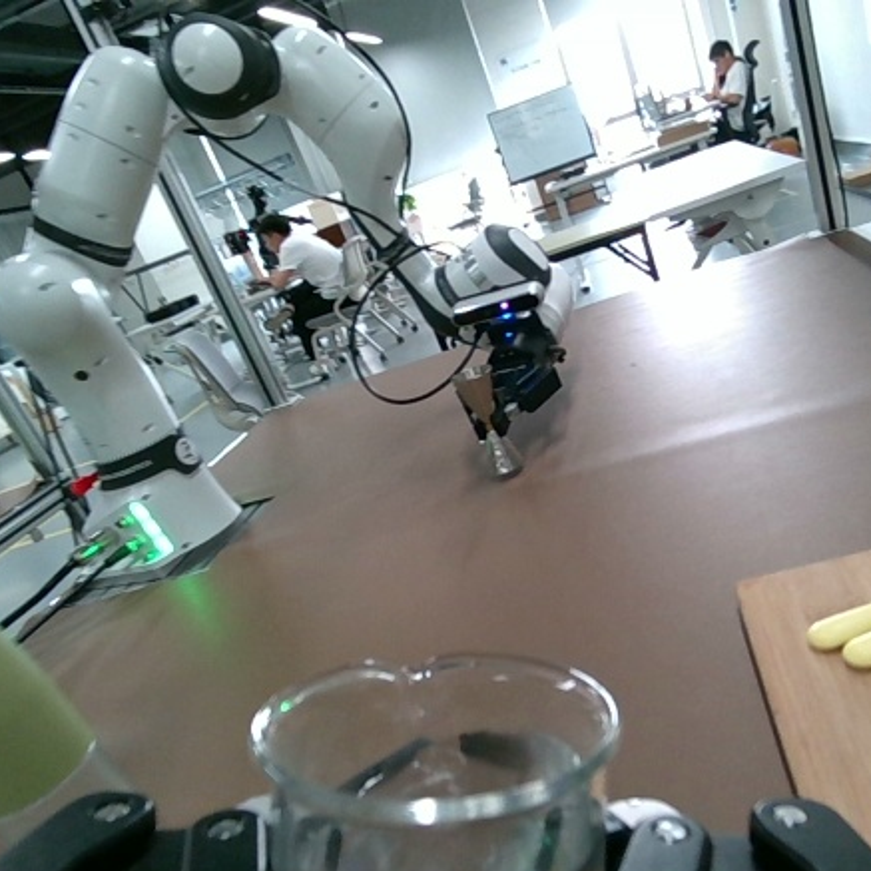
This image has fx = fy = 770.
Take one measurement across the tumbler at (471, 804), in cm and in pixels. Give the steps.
Real size ≈ 4.4 cm
Edges: (278, 820), (596, 795)
Size in pixels = √((596 - 278)² + (820 - 795)²) = 319 px
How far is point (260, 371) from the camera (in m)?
1.62
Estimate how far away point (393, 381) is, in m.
1.50
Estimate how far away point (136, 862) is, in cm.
10.5
